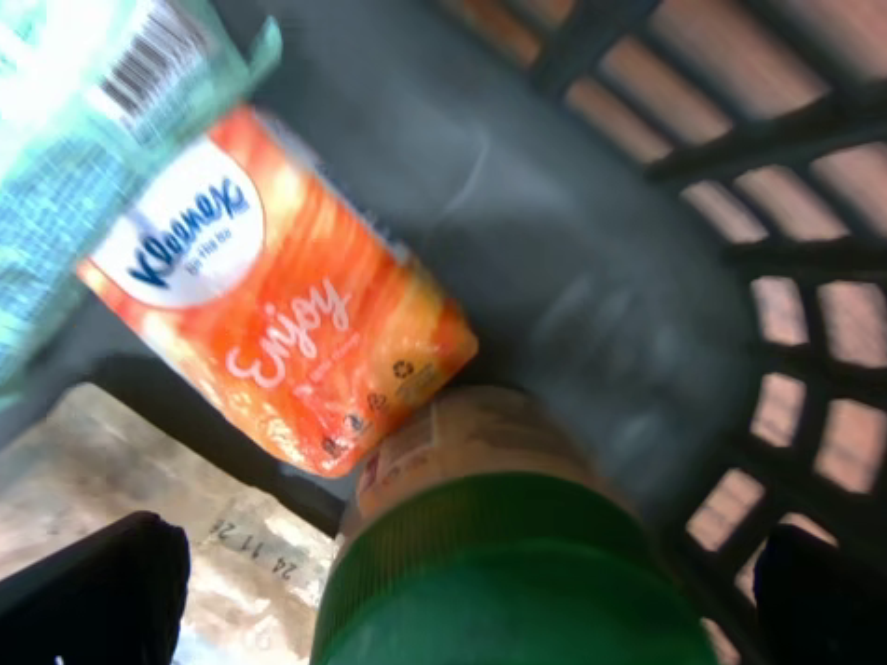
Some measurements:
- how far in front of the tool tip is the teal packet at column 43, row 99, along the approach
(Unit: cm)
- 6.6 centimetres.
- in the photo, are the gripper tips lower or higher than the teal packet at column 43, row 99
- Lower.
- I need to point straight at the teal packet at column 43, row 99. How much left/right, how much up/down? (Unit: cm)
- Left by 9.0 centimetres / up by 6.1 centimetres.
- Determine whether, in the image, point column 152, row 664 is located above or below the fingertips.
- Below.
